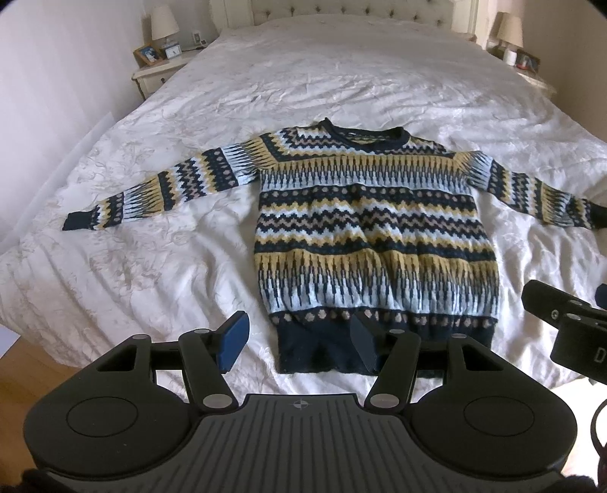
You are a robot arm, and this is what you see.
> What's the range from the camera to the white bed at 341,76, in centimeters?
roughly 77.7cm
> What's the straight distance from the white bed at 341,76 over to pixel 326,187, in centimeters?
roughly 57.4cm
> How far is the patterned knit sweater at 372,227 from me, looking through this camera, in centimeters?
roughly 40.2cm
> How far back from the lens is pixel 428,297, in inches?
roughly 13.4in
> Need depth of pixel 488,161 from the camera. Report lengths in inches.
roughly 18.7in
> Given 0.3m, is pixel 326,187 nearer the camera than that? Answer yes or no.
no
